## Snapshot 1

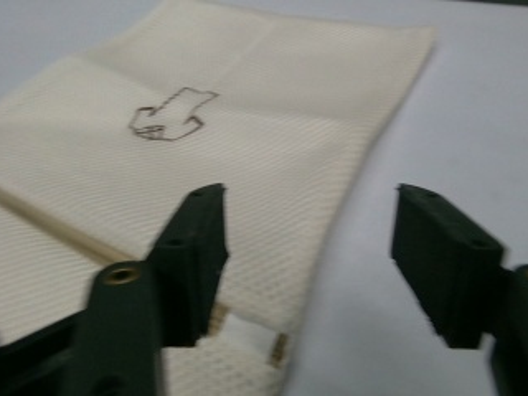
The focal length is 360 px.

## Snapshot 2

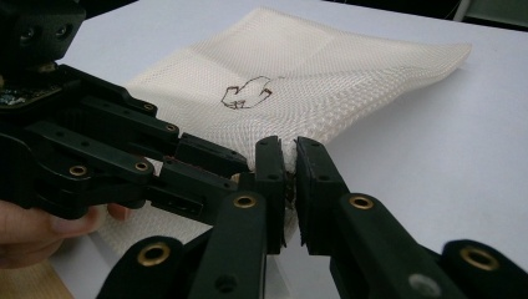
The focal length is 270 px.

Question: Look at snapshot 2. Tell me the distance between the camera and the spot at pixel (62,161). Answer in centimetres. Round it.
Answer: 11

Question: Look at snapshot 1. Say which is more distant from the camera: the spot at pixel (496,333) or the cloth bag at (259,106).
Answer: cloth bag at (259,106)

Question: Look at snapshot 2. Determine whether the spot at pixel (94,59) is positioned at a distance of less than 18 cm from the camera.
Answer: Nope.

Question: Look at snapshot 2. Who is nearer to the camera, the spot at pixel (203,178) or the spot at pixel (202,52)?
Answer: spot at pixel (203,178)

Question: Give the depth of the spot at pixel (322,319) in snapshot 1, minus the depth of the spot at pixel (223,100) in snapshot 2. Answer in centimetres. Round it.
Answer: -12

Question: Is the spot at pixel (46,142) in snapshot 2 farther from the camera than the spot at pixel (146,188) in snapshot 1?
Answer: Nope.

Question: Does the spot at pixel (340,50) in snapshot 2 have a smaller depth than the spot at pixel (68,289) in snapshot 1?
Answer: Nope.

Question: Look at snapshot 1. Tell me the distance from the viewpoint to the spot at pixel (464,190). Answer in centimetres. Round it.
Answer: 19

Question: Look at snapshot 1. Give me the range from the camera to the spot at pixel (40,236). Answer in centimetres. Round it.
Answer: 20

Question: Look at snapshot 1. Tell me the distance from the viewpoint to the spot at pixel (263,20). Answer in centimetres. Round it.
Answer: 36

